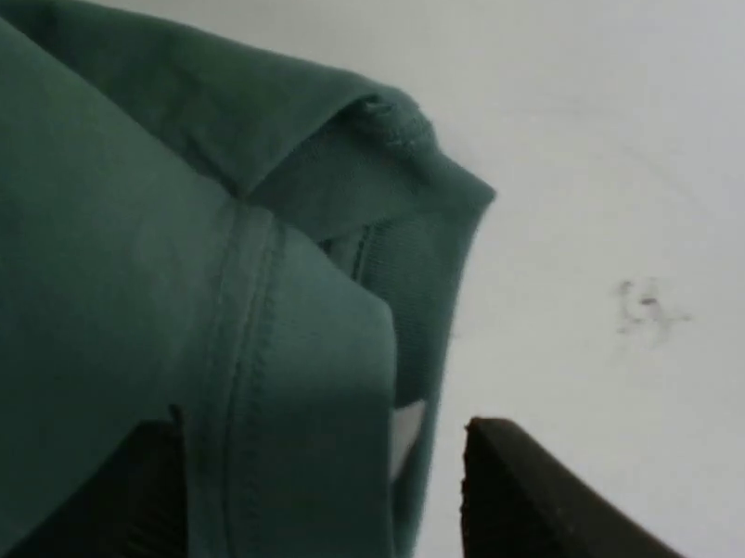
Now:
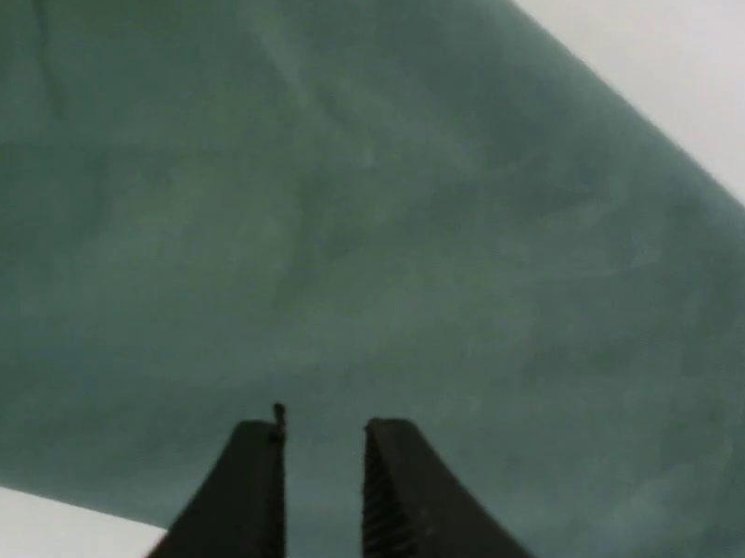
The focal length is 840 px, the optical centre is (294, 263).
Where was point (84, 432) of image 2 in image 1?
out of view
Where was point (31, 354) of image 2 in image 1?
out of view
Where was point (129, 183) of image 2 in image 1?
out of view
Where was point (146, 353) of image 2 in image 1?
out of view
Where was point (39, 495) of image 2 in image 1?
out of view
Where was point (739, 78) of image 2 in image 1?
out of view
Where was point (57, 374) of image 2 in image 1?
out of view
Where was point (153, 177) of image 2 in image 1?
out of view
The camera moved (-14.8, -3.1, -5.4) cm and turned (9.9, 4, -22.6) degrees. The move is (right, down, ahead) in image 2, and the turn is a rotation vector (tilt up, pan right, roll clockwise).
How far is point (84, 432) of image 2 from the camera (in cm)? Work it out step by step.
Match in image 1: out of view, so can't triangulate
Depth ≈ 25.1 cm
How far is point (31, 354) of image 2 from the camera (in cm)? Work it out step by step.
Match in image 1: out of view, so can't triangulate
Depth ≈ 25.0 cm
